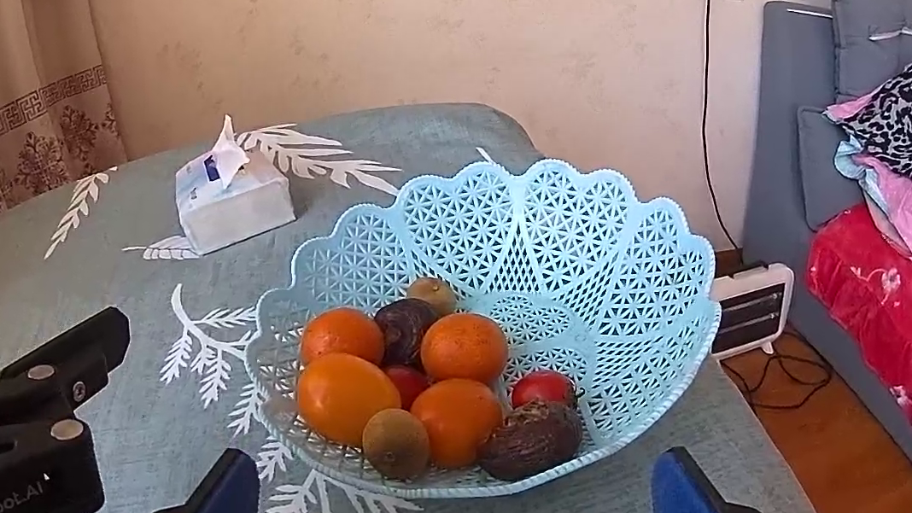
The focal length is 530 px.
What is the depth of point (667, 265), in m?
0.239
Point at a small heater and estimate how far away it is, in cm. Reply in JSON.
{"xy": [757, 297], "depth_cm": 117.1}
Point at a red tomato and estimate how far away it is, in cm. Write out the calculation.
Position in the image: (548, 386)
Edge pixels: (512, 389), (573, 387)
Size in the image = √((573 - 512)² + (389 - 387)²) = 61 px
Actual size ≈ 2.6 cm
Depth = focal length × actual size / size in the image = 530 × 2.6 / 61 = 22.6 cm
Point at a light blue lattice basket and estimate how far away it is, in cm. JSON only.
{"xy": [595, 282], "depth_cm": 27.8}
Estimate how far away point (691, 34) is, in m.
1.123
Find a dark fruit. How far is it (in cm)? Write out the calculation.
Position in the image: (539, 436)
Edge pixels: (480, 463), (578, 416)
Size in the image = √((578 - 480)² + (463 - 416)²) = 109 px
Actual size ≈ 3.9 cm
Depth = focal length × actual size / size in the image = 530 × 3.9 / 109 = 19.0 cm
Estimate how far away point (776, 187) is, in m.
1.258
